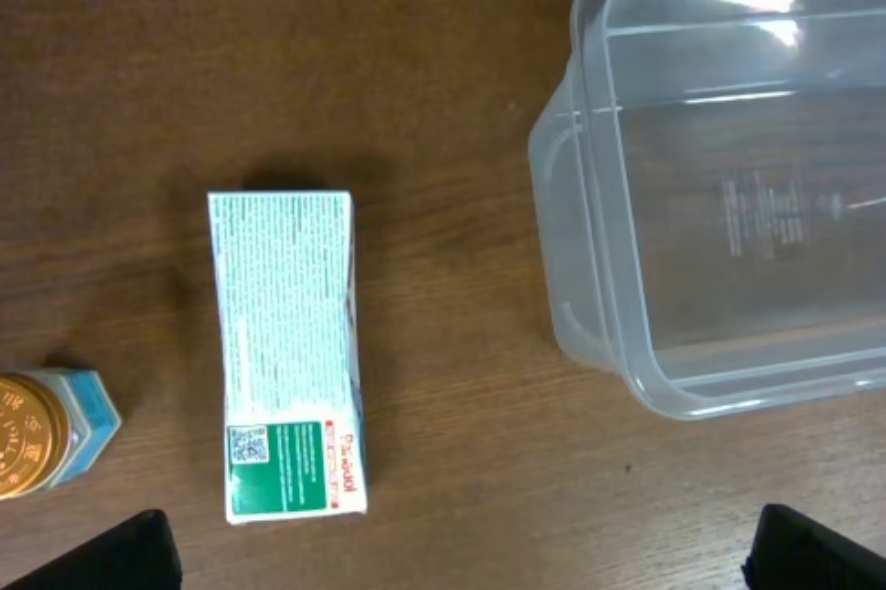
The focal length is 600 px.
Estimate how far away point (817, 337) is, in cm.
28.5
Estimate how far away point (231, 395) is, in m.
0.21
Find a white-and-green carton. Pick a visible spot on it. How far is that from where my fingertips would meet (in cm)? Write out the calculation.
Where the fingertips would meet: at (463, 540), depth ≈ 9.5 cm
White-and-green carton: at (282, 234), depth ≈ 21.4 cm
Forward = object depth - fingertip depth = 21.4 - 9.5 = 11.9 cm
Right of the fingertips ≈ -6.7 cm
Down from the fingertips ≈ -6.8 cm
Distance = sqrt(forward^2 + right^2 + down^2) = sqrt(11.9^2 + (-6.7)^2 + (-6.8)^2) = 15.3 cm
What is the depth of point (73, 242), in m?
0.23
